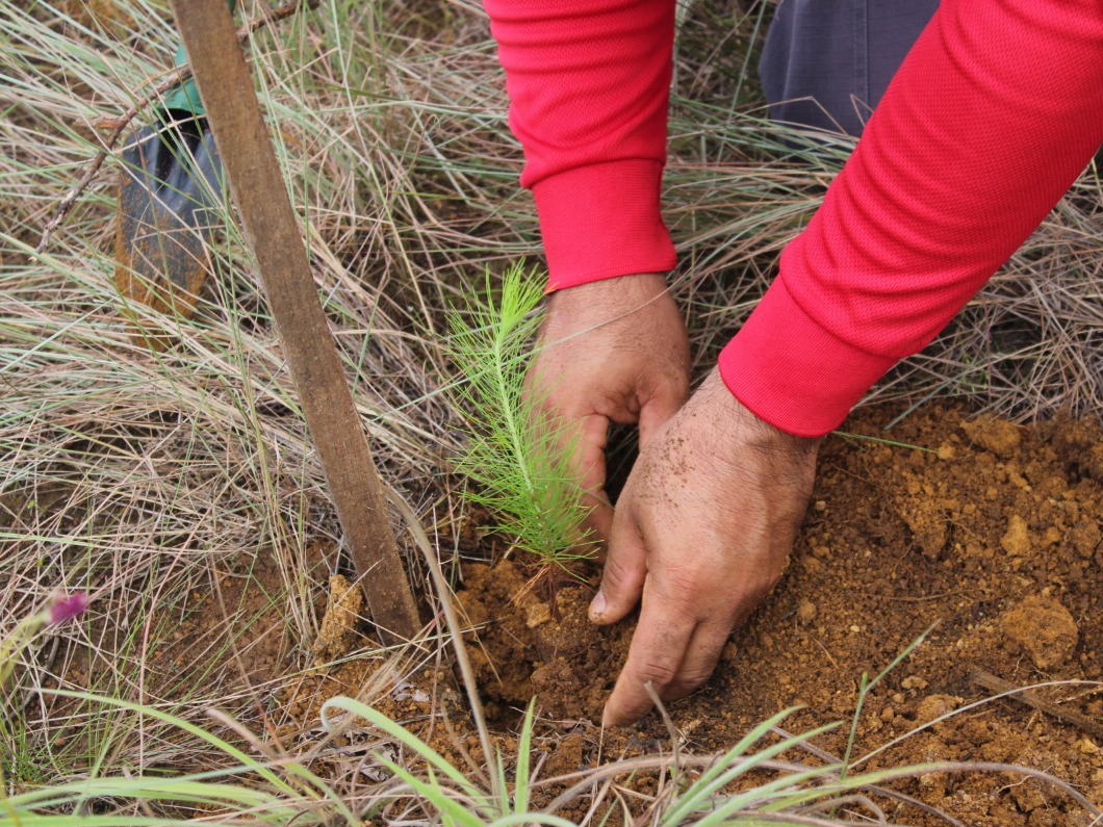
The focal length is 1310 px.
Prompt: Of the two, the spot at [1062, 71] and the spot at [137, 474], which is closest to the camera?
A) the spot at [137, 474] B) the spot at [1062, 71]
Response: B

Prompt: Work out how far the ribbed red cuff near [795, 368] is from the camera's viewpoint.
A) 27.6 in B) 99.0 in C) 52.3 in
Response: A

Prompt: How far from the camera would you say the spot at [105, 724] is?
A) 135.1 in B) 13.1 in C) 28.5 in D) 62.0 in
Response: C

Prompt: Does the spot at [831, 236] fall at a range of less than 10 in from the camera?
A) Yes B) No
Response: B

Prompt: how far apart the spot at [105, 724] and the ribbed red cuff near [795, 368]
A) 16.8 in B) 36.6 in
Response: A

